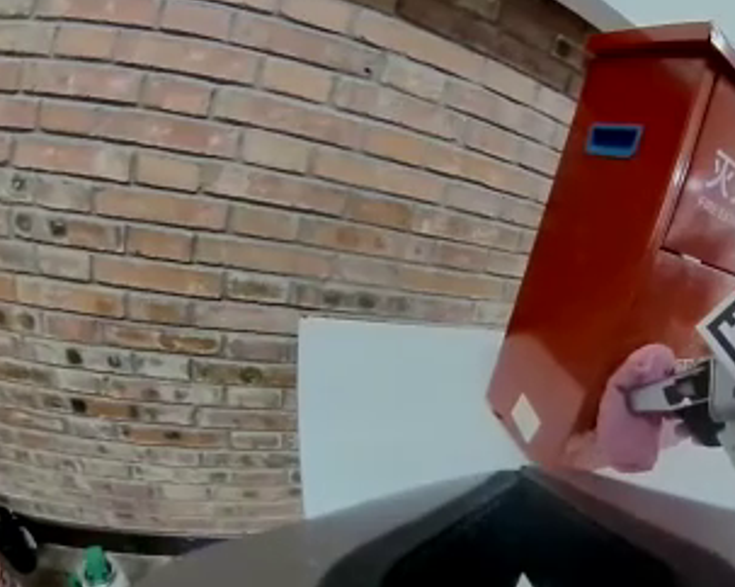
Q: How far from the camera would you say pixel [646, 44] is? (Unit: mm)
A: That's 256 mm.
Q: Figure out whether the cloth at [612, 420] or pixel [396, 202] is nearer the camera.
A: The cloth at [612, 420] sits closer.
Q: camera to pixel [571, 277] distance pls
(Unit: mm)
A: Depth: 365 mm.
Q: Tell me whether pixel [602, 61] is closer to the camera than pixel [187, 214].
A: Yes.
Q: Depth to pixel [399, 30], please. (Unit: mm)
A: I'd say 551 mm.
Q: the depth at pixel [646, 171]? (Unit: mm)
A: Maybe 268 mm.
